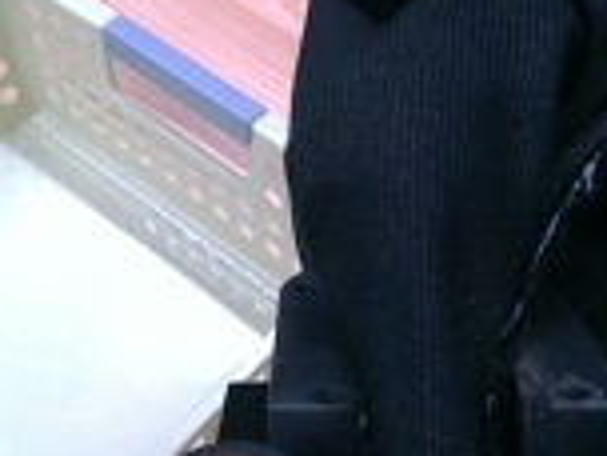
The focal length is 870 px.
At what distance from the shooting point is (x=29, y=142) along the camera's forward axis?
41.5 cm

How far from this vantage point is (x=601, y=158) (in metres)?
0.09

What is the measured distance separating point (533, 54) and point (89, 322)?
303 millimetres

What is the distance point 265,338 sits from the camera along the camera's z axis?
1.186ft

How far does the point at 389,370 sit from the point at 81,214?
1.100ft

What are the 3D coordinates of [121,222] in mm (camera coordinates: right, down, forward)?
(-81, -2, 391)

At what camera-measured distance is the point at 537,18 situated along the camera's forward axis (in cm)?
9.0

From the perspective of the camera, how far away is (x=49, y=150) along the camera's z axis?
41.3 centimetres

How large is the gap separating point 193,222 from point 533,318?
0.31 meters

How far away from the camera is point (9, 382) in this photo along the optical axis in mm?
348

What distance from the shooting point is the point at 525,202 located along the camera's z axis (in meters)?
0.08

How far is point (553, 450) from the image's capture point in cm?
7.5

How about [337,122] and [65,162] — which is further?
[65,162]

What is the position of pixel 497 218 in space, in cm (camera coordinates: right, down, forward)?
(1.9, -0.1, 8.2)

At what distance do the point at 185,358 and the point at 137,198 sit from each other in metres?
0.08

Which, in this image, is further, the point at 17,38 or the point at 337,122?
the point at 17,38

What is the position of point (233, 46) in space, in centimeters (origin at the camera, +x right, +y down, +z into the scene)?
(-3.6, -9.4, 45.9)

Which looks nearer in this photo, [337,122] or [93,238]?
[337,122]

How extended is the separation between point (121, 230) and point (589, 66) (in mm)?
318

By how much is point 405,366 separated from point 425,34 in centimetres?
3.4

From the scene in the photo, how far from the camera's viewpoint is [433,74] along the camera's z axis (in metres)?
0.09
